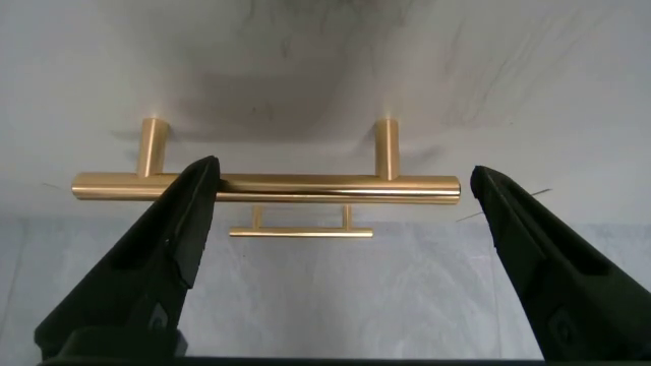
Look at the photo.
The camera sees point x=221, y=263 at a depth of 555 mm.
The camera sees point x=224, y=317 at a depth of 537 mm.
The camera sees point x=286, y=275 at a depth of 551 mm.
